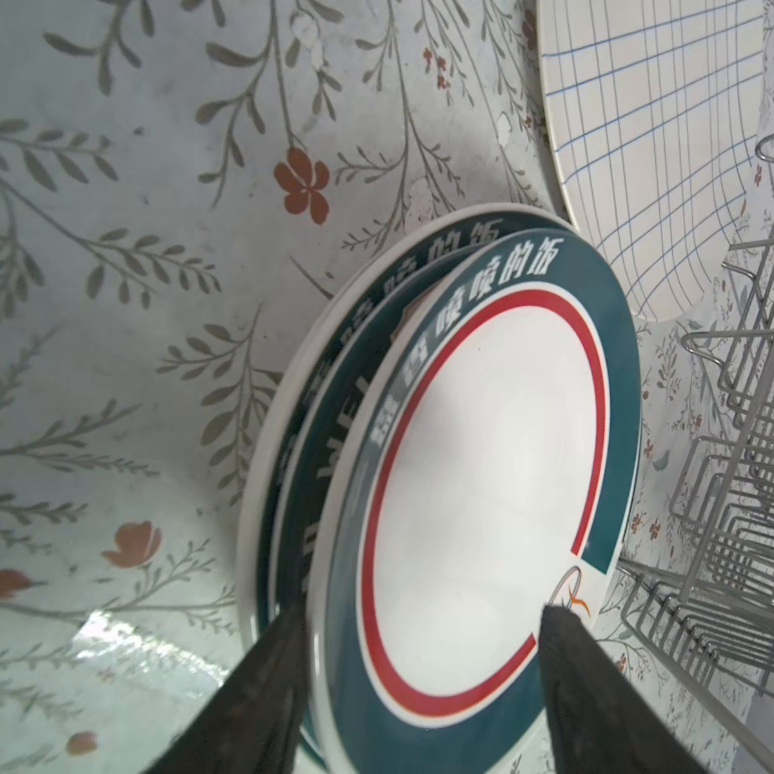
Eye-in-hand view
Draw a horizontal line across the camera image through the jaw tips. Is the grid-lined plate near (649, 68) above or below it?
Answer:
Above.
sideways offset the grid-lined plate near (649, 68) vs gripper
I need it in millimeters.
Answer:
Right 123 mm.
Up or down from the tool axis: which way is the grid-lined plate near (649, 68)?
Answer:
Up.
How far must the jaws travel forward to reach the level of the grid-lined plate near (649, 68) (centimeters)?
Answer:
21.3 cm.
